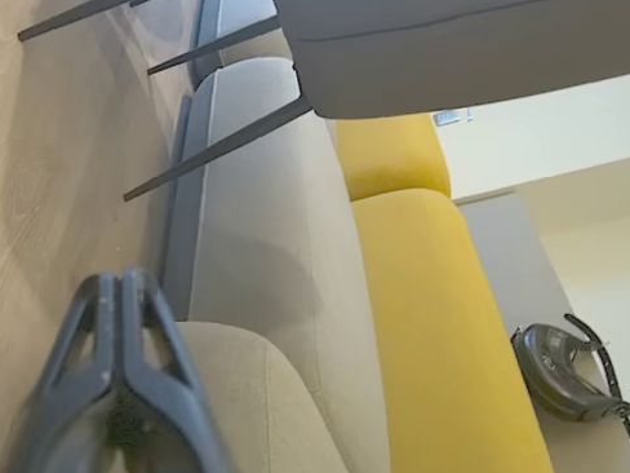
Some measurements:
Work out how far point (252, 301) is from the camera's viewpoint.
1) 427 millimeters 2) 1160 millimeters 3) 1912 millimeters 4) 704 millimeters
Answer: 2)
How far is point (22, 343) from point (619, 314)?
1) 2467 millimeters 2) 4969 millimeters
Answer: 1)
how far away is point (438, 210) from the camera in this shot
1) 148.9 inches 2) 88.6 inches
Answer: 2)
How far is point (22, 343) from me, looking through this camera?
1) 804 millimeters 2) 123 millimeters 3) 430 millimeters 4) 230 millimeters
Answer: 1)
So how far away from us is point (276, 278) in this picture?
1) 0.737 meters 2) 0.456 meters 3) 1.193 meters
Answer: 3)
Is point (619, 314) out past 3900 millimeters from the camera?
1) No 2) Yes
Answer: 1)
